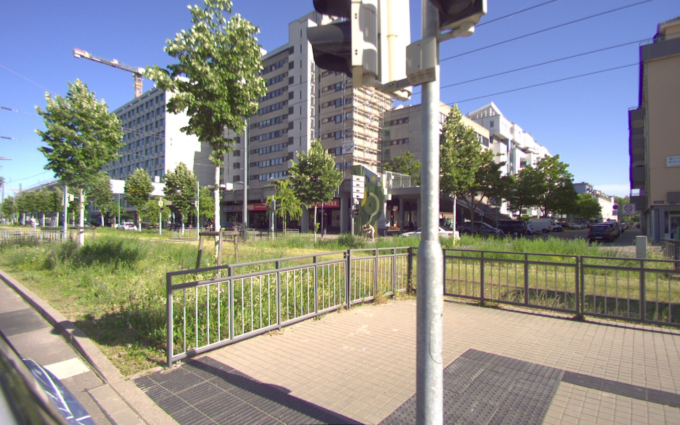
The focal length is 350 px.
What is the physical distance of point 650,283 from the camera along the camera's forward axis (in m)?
7.92

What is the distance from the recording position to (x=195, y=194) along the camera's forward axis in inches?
1301

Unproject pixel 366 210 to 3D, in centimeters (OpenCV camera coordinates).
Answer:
(376, -11, 4131)

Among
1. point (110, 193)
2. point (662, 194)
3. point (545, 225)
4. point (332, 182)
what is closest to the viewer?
point (332, 182)

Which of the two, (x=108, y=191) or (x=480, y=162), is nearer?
(x=480, y=162)

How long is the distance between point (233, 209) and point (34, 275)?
54.5 meters

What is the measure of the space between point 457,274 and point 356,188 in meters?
25.8

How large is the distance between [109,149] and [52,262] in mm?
5134

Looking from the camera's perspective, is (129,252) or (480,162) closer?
(129,252)

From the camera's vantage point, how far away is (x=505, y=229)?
43.9 metres

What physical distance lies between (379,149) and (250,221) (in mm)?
28080

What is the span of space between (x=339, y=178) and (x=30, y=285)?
53.3 ft

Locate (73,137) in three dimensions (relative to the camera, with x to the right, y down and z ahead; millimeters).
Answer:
(-9003, -2463, 12181)

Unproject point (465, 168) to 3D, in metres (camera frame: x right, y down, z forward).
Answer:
(5.91, -1.89, 16.00)

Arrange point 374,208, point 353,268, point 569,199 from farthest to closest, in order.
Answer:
1. point 569,199
2. point 374,208
3. point 353,268

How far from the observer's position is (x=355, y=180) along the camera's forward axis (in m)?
35.5

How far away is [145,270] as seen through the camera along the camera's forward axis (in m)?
9.61

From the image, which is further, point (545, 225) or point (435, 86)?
point (545, 225)

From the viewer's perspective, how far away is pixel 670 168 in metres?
26.7

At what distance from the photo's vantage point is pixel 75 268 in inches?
351

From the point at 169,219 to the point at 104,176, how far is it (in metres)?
62.0

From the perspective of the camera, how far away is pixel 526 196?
171ft

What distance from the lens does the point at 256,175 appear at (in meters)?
76.0
